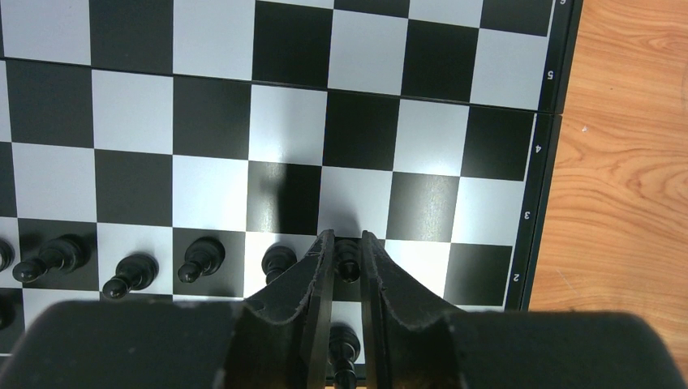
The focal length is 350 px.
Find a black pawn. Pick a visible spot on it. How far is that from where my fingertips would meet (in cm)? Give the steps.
Where the fingertips would meet: at (347, 239), depth ≈ 14.9 cm
Black pawn: at (137, 267), depth ≈ 14.8 cm
Forward = object depth - fingertip depth = 14.8 - 14.9 = -0.1 cm
Right of the fingertips ≈ -8.9 cm
Down from the fingertips ≈ 1.2 cm
Total distance = √(forward² + right² + down²) = √((-0.1)² + (-8.9)² + 1.2²) = 9.0 cm
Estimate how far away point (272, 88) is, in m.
0.147
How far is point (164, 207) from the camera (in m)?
0.151
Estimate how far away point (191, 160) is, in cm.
14.8
